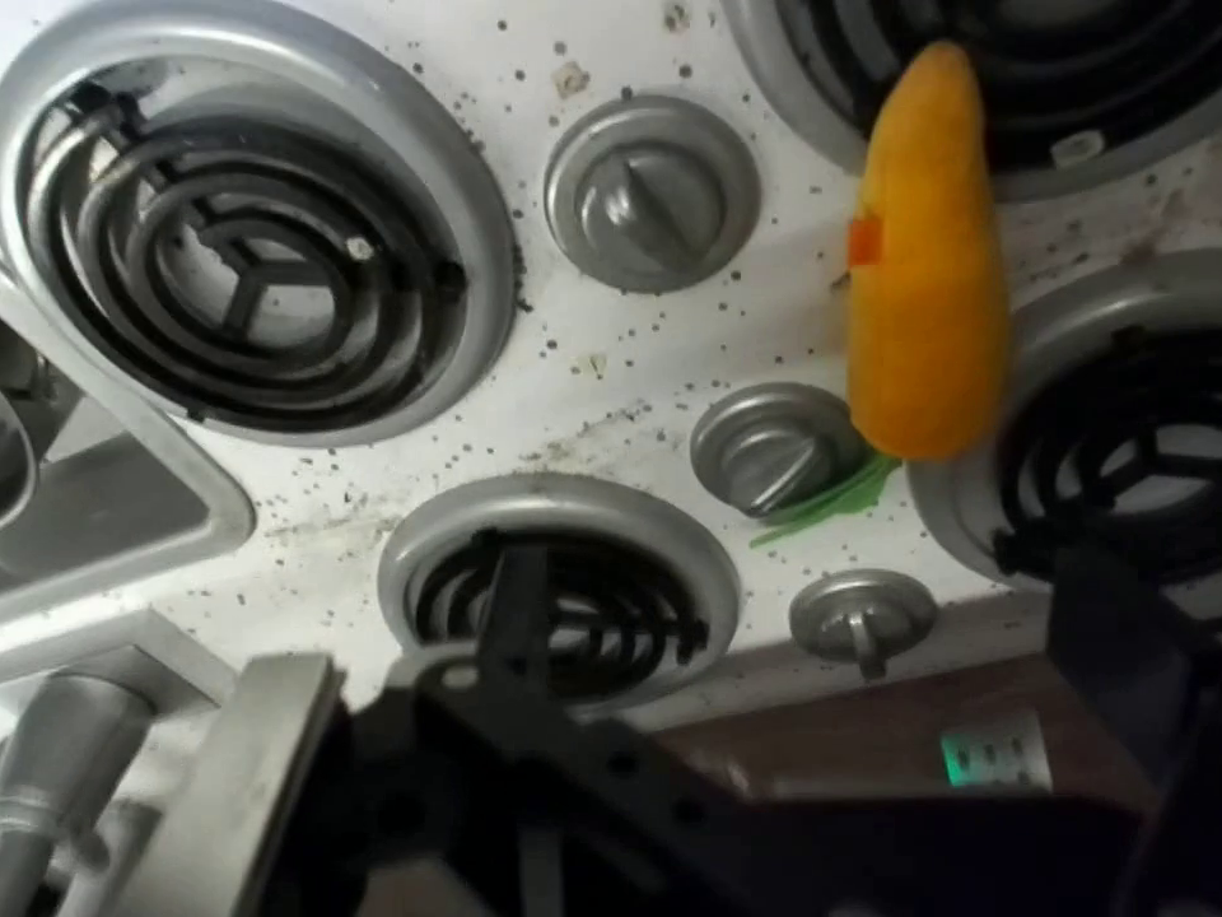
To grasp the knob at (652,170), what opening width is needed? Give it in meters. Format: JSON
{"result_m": 0.053}
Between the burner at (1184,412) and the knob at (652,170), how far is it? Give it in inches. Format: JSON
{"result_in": 6.4}
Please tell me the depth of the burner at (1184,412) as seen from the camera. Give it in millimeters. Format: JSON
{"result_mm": 262}
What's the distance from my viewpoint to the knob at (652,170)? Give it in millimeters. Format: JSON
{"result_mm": 228}
